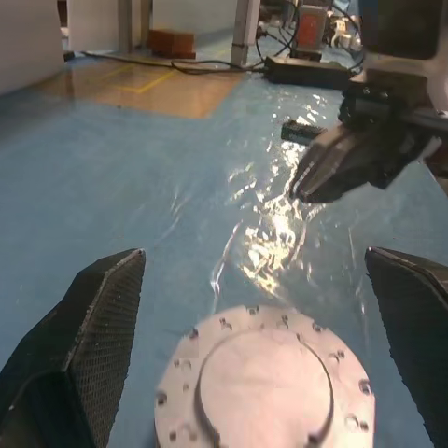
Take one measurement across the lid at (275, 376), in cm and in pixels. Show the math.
Physical size: about 9.1 cm
Opposite edges: (161, 376), (368, 376)
Size in pixels = 368 - 161 = 207 px
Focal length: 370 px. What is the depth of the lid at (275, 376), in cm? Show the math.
Depth = focal length * physical size / size in pixels = 370 * 9.1 / 207 = 16.3 cm
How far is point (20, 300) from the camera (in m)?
0.245
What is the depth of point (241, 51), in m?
1.006
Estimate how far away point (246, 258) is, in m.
0.309
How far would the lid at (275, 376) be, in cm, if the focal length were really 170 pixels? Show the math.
Depth = focal length * physical size / size in pixels = 170 * 9.1 / 207 = 7.5 cm
